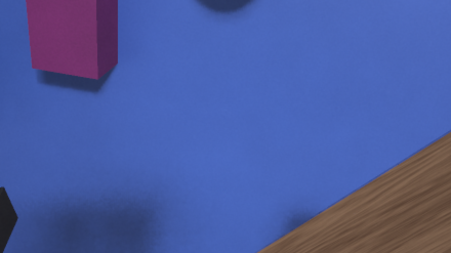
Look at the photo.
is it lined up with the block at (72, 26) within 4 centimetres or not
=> nope
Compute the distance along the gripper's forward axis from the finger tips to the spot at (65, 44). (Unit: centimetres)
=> 10.4 centimetres
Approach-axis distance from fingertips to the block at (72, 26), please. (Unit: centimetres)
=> 10.5 centimetres
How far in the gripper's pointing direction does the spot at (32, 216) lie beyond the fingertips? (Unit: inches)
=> 4.2 inches
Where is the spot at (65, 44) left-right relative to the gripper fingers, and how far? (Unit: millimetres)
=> left by 70 millimetres
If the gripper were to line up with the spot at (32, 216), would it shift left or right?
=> left
